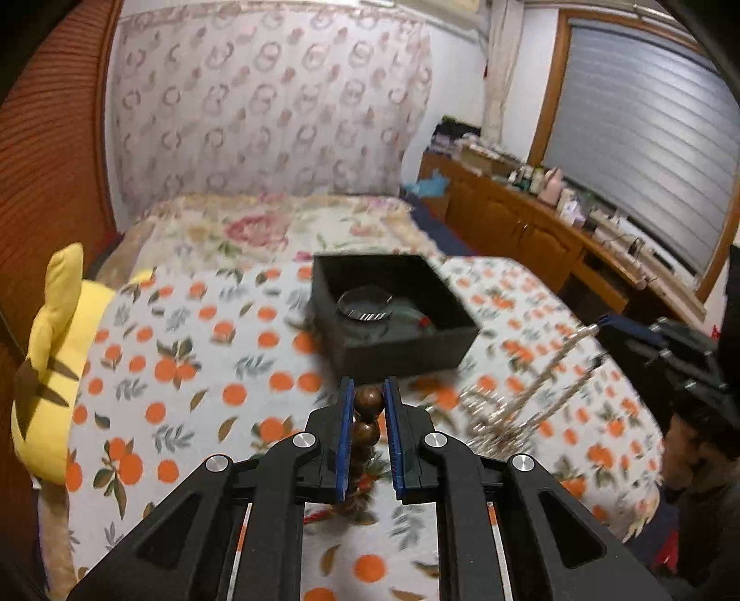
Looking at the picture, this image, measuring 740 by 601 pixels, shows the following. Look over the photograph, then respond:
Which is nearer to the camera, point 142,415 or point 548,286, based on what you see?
point 142,415

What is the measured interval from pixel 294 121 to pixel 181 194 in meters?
0.947

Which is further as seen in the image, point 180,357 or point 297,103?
point 297,103

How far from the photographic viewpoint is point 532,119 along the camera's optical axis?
1.446 meters

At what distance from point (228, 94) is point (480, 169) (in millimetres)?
1744

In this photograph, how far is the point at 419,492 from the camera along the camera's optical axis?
65 mm

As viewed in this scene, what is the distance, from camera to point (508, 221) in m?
1.463

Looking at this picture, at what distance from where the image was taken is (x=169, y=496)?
0.048 m

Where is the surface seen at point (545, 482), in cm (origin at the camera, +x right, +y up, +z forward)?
(4.5, -4.3, 5.4)

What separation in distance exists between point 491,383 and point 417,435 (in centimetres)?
21.8

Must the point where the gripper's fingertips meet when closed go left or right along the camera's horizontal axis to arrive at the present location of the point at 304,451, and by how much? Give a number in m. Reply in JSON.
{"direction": "left", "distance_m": 0.018}

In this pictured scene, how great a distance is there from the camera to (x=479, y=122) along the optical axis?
6.098ft

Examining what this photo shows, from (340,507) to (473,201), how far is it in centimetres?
190.4

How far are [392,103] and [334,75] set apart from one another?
0.484 m

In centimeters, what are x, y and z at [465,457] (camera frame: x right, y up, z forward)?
(2.7, -4.1, 7.0)

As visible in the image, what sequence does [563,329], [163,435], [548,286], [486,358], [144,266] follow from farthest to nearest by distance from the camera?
[548,286], [144,266], [563,329], [486,358], [163,435]

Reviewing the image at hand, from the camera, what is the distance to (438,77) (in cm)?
160.7

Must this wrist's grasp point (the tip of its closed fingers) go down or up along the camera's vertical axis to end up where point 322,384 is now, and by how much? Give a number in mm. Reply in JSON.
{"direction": "down", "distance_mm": 24}

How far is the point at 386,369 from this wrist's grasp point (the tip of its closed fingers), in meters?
0.104

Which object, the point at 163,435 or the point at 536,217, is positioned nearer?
the point at 163,435

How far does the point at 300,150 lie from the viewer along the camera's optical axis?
5.698 ft

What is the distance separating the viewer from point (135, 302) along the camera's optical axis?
25.5 cm

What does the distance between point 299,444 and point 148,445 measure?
7.06 inches

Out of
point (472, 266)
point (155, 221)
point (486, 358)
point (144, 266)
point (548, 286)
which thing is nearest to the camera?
point (486, 358)

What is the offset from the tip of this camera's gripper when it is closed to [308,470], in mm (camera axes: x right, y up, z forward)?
(-17, -9, -60)

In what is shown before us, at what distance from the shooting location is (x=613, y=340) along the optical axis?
12.2 cm

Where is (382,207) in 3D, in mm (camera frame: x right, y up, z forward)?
(63, 537, 1356)
